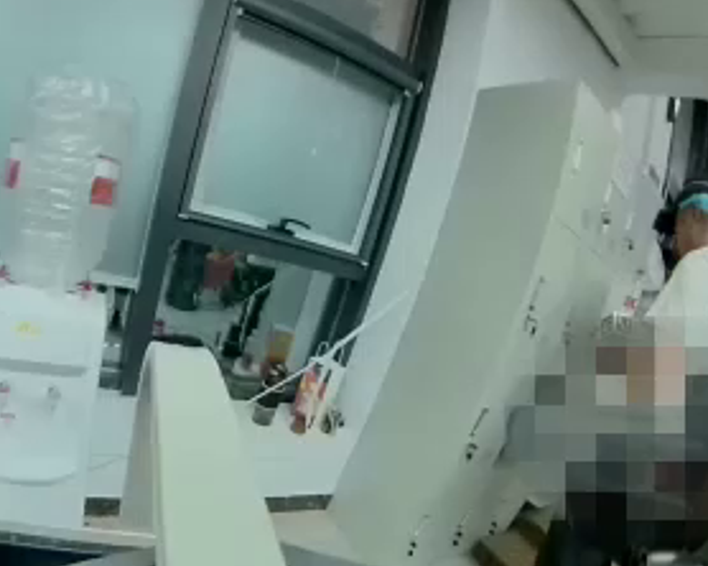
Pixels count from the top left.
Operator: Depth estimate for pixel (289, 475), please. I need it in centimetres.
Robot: 144
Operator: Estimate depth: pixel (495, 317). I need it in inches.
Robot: 52
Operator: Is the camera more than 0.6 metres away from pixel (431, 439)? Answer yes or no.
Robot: Yes.
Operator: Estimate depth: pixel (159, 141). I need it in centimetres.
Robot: 120
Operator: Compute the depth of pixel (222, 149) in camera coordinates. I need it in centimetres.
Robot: 135
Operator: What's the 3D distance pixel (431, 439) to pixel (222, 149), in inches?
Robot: 51
